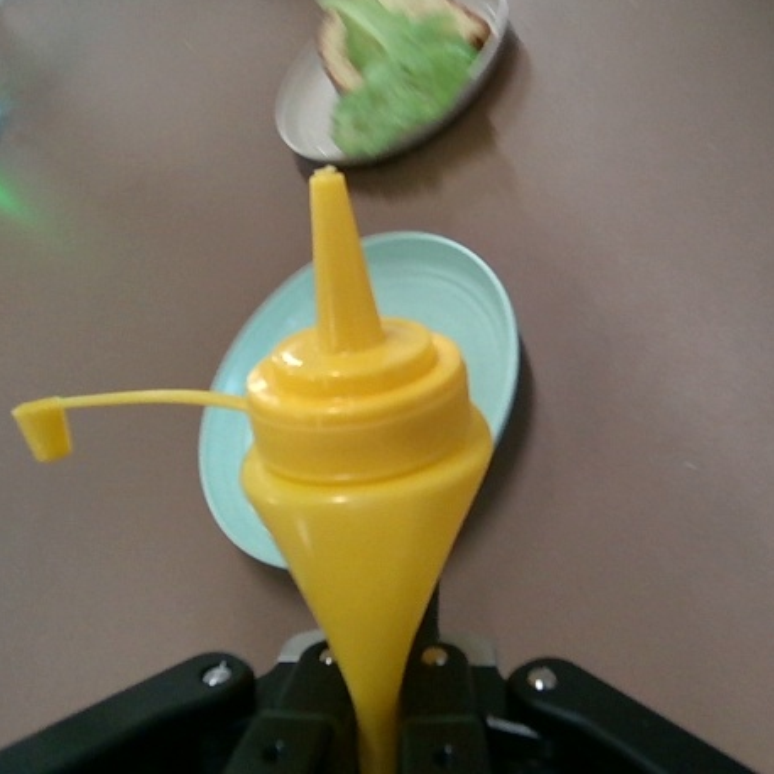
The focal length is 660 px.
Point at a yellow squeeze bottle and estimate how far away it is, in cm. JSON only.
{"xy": [365, 462], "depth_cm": 10.3}
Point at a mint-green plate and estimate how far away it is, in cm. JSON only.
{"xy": [430, 279], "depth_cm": 37.8}
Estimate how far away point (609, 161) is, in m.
0.378
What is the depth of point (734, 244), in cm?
31.6
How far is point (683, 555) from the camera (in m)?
0.260
